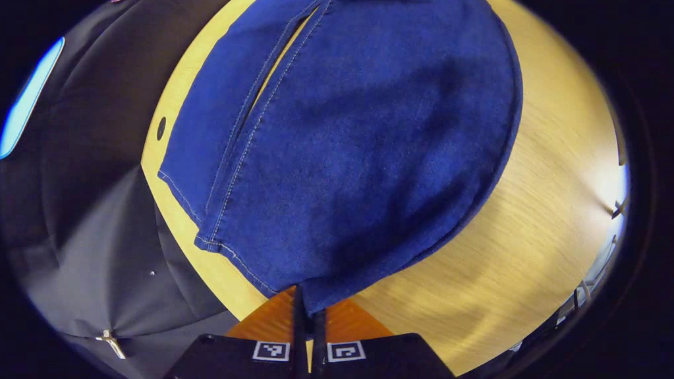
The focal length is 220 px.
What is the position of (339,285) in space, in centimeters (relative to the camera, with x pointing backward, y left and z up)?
(-10.7, -0.3, -6.1)

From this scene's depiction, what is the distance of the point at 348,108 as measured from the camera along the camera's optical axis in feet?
0.375

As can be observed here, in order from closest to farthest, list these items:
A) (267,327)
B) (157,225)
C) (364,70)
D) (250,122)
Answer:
(267,327)
(364,70)
(250,122)
(157,225)

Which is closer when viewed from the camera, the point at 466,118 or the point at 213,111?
the point at 466,118

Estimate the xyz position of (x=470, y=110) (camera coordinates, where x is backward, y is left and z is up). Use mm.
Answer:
(-81, -66, 43)

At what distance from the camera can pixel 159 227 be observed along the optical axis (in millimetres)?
462

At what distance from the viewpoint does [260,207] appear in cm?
14.8

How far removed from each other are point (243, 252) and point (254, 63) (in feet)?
0.646

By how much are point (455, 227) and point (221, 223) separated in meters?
0.180

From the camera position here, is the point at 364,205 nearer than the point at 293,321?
No

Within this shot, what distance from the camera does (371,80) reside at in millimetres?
105

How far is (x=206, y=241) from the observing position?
6.82 inches

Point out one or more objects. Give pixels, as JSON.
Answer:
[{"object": "light wooden table", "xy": [549, 202]}]

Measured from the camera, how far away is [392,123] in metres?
0.103

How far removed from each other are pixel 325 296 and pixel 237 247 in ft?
0.325

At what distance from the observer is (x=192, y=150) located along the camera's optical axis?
0.199 metres

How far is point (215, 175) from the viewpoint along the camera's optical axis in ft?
0.576

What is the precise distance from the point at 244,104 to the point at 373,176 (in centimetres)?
13.6
